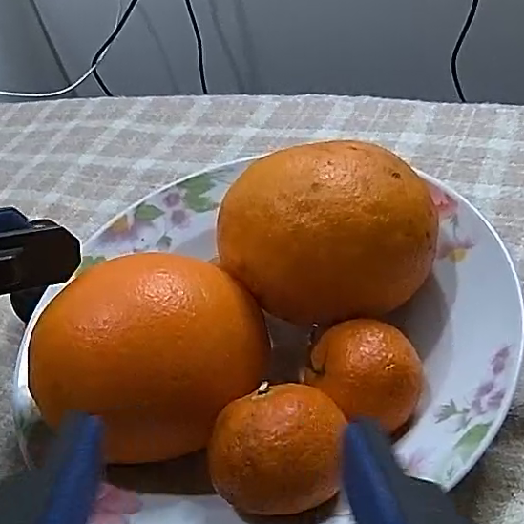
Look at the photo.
Operator: Is the big orange near (325, 229) wider than a width of 11 cm?
Robot: No.
Operator: In the picture, would the big orange near (325, 229) be moved right or left to get to the plate near (156, 513)?
Robot: Left.
Operator: To get to the big orange near (325, 229), does the plate near (156, 513) need to travel up or down in the frame?
Robot: Up.
